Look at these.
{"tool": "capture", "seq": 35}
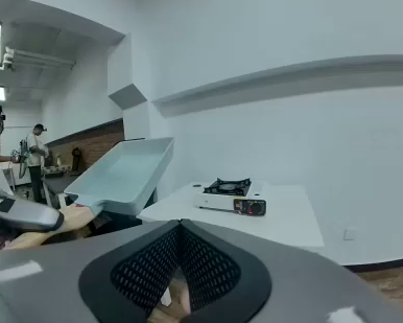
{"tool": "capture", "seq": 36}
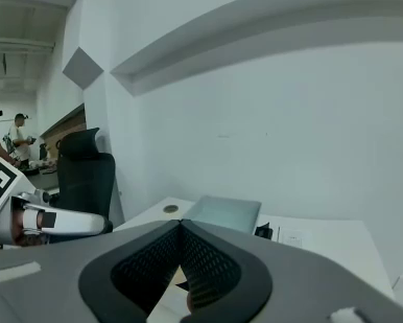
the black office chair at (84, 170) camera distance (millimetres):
760
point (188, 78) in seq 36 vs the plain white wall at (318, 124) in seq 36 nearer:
plain white wall at (318, 124) in seq 36
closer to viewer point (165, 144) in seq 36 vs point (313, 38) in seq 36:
point (313, 38) in seq 36
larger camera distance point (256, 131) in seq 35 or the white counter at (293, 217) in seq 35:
point (256, 131) in seq 35
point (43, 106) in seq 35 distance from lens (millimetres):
3630
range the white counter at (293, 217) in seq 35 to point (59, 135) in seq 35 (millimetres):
4436
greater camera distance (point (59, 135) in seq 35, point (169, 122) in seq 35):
point (59, 135) in seq 35
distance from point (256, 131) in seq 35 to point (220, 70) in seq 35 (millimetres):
477
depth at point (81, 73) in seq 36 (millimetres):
761
